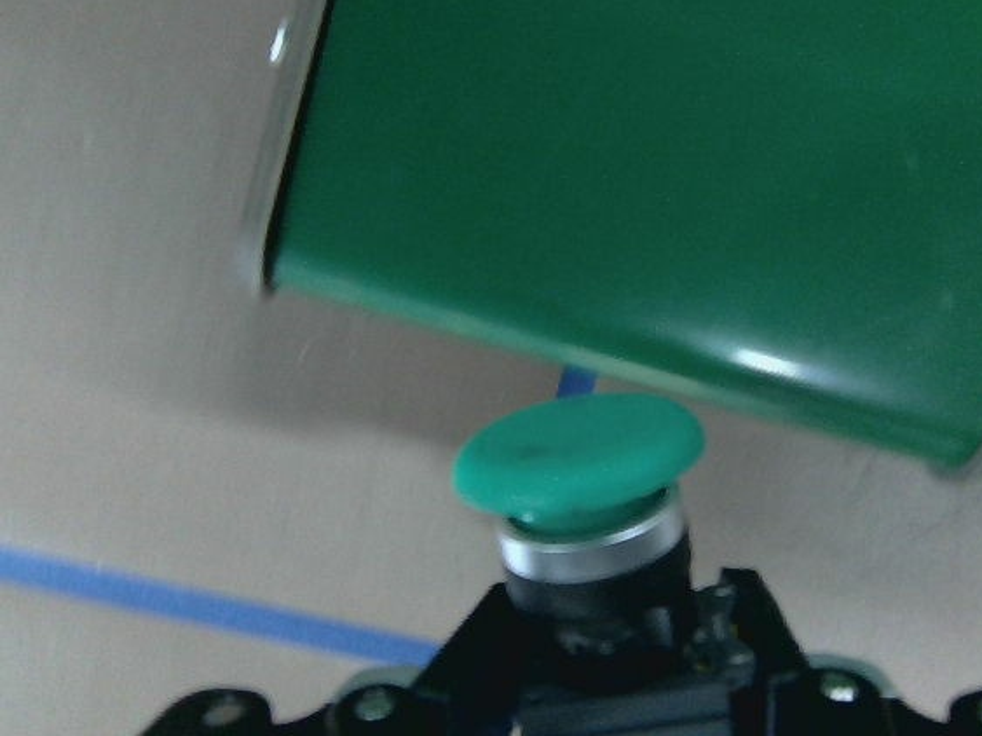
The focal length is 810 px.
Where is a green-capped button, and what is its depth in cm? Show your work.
Position in the image: (567, 466)
Opposite edges: (456, 482), (702, 449)
Apparent size = √((702 - 456)² + (482 - 449)²) = 248 px
Physical size ≈ 3.8 cm
Depth = focal length · physical size / apparent size = 810 · 3.8 / 248 = 12.4 cm
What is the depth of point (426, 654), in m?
0.238
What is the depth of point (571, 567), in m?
0.113
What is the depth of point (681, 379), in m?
0.160
